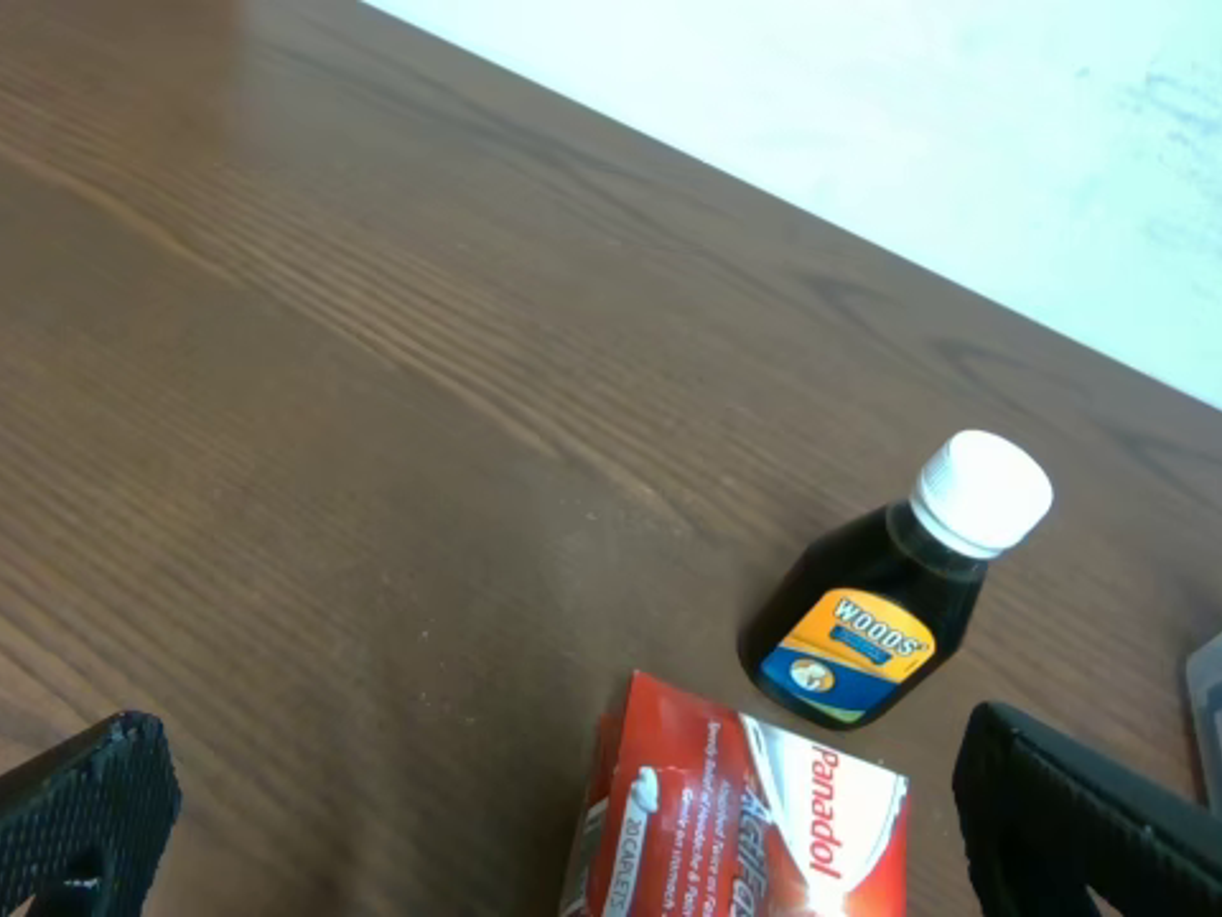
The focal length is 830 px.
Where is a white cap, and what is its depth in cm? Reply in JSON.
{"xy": [983, 495], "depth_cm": 21.3}
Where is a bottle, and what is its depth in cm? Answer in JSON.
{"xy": [859, 625], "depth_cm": 24.7}
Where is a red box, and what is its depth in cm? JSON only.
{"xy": [739, 824], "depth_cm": 21.3}
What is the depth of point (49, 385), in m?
0.295
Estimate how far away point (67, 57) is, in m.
0.461
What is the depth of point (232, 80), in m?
0.493
